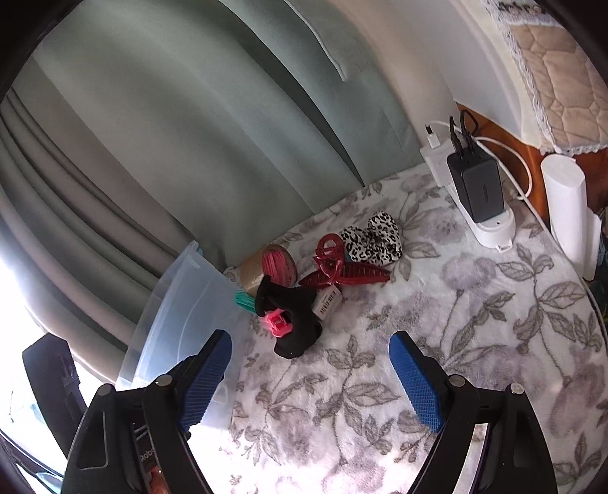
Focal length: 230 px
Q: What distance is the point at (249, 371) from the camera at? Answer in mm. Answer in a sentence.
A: From the lens, the point at (249, 371) is about 330 mm away.
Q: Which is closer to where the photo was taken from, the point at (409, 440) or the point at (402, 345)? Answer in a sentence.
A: The point at (409, 440) and the point at (402, 345) differ in depth, and the closer of them is the point at (402, 345).
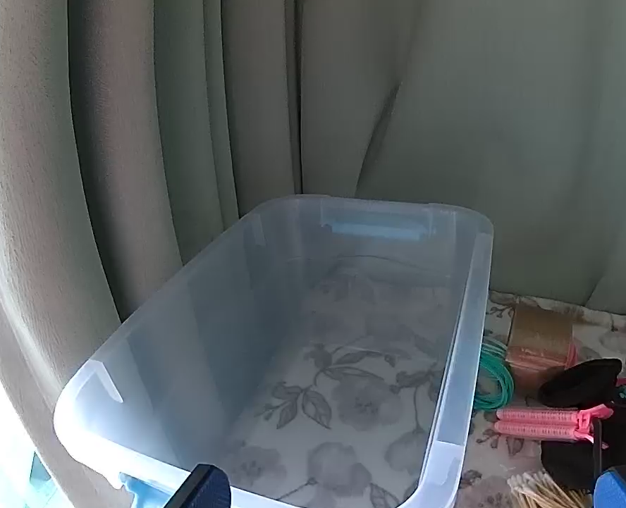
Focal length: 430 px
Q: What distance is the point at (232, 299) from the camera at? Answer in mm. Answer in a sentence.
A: From the lens, the point at (232, 299) is about 358 mm away.
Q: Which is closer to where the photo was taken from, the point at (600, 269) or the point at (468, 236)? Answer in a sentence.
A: The point at (600, 269) and the point at (468, 236) differ in depth, and the closer of them is the point at (468, 236).
